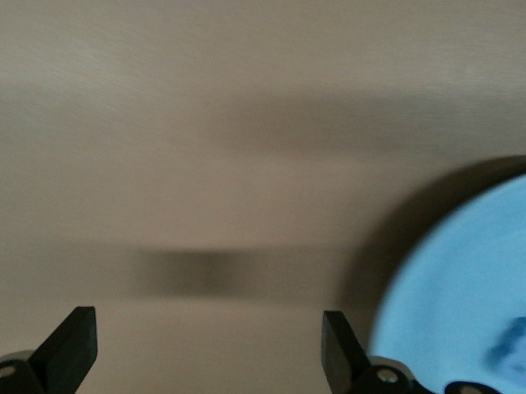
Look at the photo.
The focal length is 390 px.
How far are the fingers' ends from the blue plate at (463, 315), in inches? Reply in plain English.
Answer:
The blue plate at (463, 315) is 5.6 inches away.
